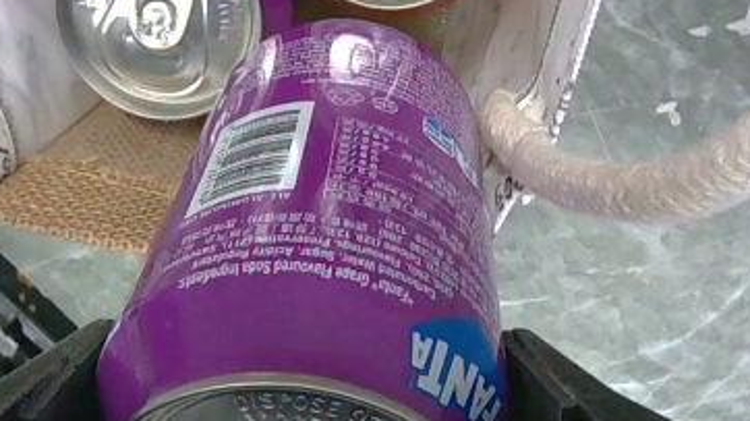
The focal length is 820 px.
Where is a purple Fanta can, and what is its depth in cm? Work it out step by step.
Pixel: (332, 243)
Edge pixels: (112, 328), (497, 312)
Size in the image = sqrt((497 - 112)^2 + (328 - 312)^2) = 385 px
True size ≈ 5.8 cm
Distance from the camera = focal length * true size / size in the image = 820 * 5.8 / 385 = 12.4 cm
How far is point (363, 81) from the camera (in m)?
0.159
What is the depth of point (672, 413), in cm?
40.2
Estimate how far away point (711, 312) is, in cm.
37.3
